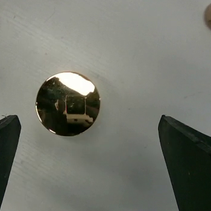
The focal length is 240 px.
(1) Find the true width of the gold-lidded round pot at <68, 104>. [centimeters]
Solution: ~5.4 centimeters.
